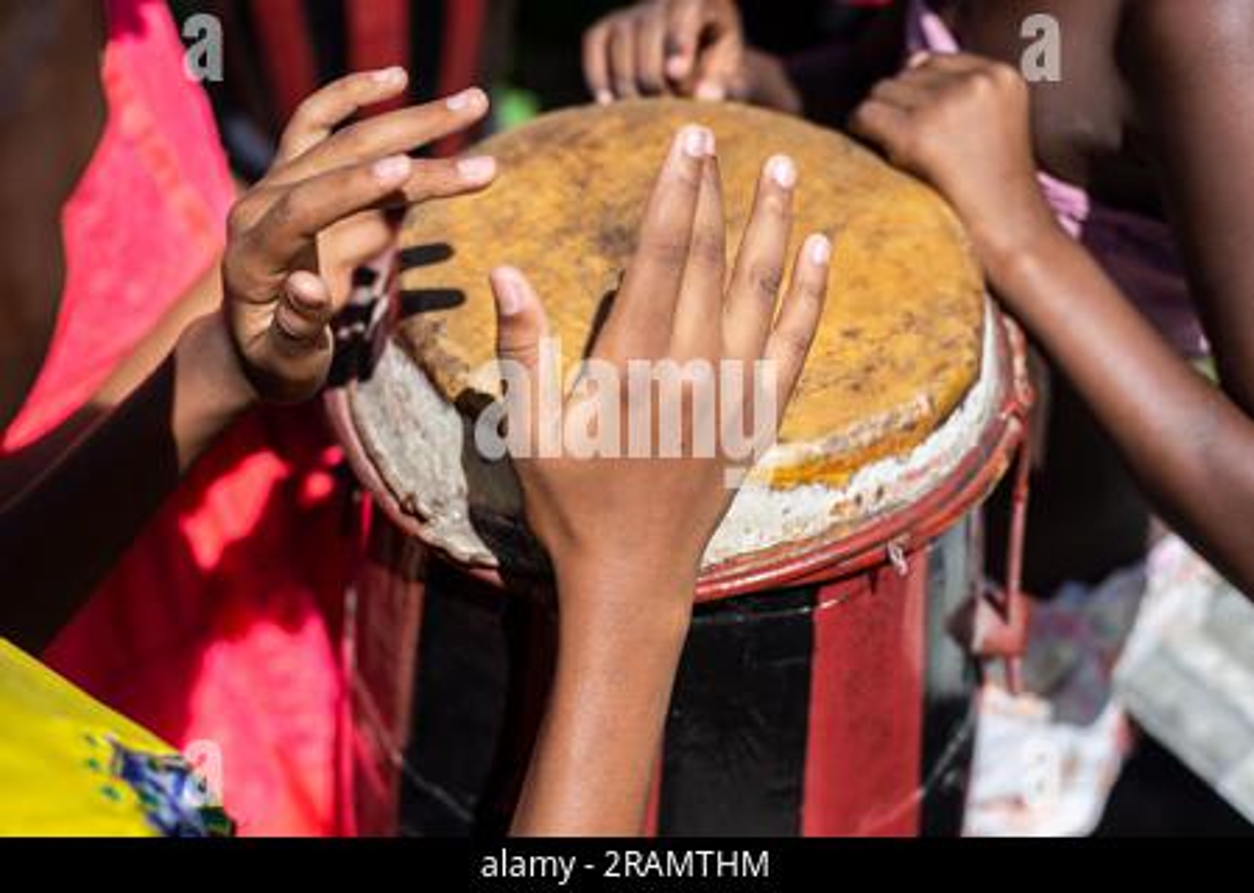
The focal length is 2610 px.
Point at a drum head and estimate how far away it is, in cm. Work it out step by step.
Position in the image: (576, 269)
Opposite edges: (397, 330), (984, 308)
Size in the image = √((984 - 397)² + (330 - 308)²) = 587 px
True size ≈ 28.0 cm
Depth = focal length × true size / size in the image = 2610 × 28.0 / 587 = 124.5 cm
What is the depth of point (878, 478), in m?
1.206
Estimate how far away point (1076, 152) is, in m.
1.375
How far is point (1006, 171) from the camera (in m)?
1.325
